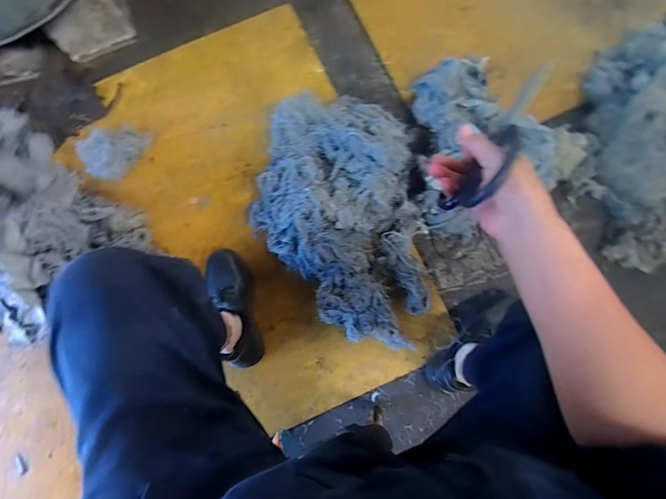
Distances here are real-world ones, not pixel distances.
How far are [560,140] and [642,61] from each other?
0.305 metres

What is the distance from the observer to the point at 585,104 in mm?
907

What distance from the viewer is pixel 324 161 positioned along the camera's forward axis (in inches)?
33.78

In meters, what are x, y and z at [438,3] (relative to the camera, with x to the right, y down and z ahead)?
(0.293, -0.684, 1.004)

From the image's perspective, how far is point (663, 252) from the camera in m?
0.756

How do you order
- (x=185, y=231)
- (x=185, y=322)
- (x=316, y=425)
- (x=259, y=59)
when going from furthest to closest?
(x=259, y=59) → (x=185, y=231) → (x=316, y=425) → (x=185, y=322)

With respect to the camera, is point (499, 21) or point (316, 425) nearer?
point (316, 425)

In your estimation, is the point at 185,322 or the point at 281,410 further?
the point at 281,410

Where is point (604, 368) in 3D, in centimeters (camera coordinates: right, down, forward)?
(22.3, 9.8, 29.8)

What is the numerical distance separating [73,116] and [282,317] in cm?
75.5

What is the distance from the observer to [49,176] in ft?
1.321

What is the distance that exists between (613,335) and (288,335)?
0.639 meters

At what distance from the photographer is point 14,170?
387 millimetres

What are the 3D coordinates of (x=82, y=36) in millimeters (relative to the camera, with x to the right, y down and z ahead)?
(-656, -558, 948)

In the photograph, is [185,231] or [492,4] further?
[492,4]

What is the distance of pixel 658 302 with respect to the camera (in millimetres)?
753

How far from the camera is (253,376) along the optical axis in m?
0.808

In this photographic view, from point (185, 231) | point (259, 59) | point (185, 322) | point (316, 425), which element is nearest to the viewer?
point (185, 322)

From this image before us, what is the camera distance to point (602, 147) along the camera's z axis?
2.751 feet

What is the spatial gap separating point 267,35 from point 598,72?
0.884m

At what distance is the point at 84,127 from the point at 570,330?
1.127 meters

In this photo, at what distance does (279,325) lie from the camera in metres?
0.838

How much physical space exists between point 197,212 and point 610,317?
2.704 feet
